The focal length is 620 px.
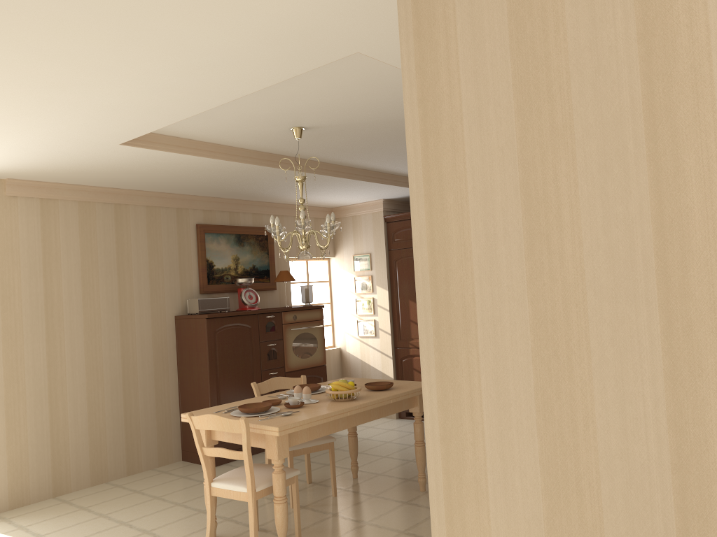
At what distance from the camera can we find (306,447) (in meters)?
4.39

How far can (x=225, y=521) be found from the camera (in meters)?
4.13

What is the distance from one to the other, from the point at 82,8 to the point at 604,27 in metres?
1.69

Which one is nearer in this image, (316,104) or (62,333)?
(316,104)

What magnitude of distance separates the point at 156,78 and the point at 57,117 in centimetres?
85

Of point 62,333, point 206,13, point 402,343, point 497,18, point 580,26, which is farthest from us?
point 402,343

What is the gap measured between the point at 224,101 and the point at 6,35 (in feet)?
3.61

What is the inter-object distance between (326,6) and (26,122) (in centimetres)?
204

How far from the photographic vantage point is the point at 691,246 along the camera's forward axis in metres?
1.39

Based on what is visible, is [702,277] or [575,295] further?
[575,295]

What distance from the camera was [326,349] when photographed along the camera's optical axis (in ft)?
24.4

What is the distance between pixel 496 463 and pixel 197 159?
11.3 feet

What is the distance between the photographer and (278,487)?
11.2 feet

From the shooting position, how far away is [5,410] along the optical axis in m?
4.66

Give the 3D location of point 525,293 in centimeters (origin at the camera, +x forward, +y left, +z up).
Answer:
(165, -44, -7)

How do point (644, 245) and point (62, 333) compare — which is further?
point (62, 333)

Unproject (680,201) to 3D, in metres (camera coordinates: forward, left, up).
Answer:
(1.40, -0.73, 0.15)

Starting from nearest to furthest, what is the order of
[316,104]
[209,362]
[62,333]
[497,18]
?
[497,18] → [316,104] → [62,333] → [209,362]

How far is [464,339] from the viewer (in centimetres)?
177

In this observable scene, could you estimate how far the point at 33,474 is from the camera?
4.78 meters

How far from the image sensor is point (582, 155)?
154cm

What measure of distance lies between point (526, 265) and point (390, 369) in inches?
218

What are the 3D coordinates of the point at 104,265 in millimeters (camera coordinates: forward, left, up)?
(5326, 2177, 27)
